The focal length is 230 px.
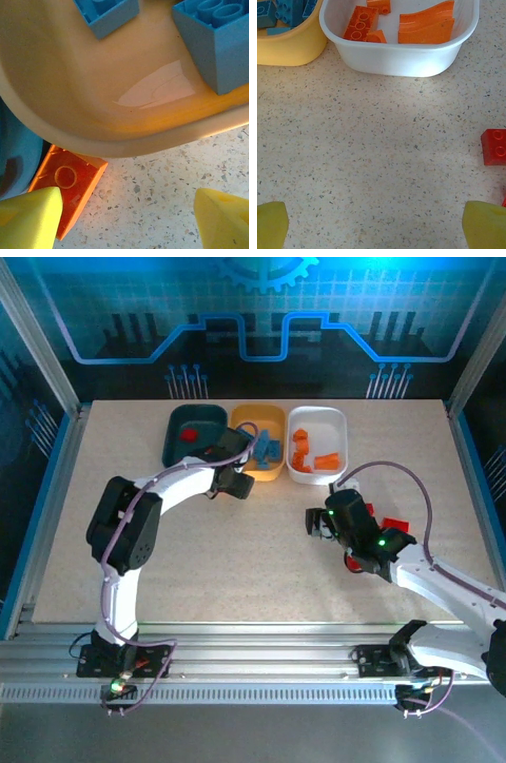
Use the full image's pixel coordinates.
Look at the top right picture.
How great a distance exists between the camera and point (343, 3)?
0.29 m

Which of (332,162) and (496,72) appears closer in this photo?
(332,162)

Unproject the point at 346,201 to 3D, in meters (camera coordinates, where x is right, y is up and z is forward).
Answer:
(-0.035, -0.077, 0.226)

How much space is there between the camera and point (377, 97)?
0.27 m

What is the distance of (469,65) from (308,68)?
0.20 meters

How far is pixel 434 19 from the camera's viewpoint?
276 millimetres

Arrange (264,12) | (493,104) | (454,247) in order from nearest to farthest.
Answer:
(454,247) < (493,104) < (264,12)

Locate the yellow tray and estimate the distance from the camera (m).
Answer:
(271, 49), 0.258 m

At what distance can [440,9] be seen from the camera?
27.4 centimetres

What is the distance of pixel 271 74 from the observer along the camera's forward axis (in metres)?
0.30

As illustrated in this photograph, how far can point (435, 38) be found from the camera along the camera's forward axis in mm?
285

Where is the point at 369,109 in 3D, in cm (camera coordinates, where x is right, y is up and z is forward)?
(-1.4, 1.7, 26.6)

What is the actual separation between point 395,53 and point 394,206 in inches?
5.86

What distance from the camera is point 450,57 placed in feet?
0.80

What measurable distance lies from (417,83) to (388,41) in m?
0.07

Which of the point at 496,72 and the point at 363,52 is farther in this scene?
the point at 496,72

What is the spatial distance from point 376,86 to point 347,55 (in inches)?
2.03

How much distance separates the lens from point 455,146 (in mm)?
241
